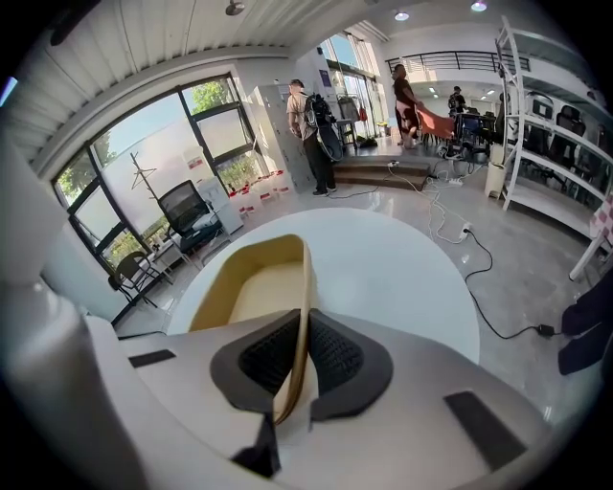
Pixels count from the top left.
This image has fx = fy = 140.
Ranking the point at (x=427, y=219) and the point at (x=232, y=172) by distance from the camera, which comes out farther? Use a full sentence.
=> Comparing how far the point at (x=427, y=219) and the point at (x=232, y=172) are from the camera, the farther is the point at (x=232, y=172).
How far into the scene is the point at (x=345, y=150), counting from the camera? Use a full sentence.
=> From the viewpoint of this photo, the point at (x=345, y=150) is 3.05 m away.
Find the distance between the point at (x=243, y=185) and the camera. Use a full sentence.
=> The camera is separated from the point at (x=243, y=185) by 2.46 m.
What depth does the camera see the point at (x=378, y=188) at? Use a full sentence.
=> Relative to the camera, the point at (x=378, y=188) sits at a depth of 1.76 m.
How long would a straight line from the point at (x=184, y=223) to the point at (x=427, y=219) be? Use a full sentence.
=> The point at (x=427, y=219) lies at a distance from the point at (x=184, y=223) of about 2.46 m.
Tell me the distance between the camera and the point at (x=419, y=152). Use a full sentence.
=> The point at (x=419, y=152) appears at a camera distance of 1.78 m.
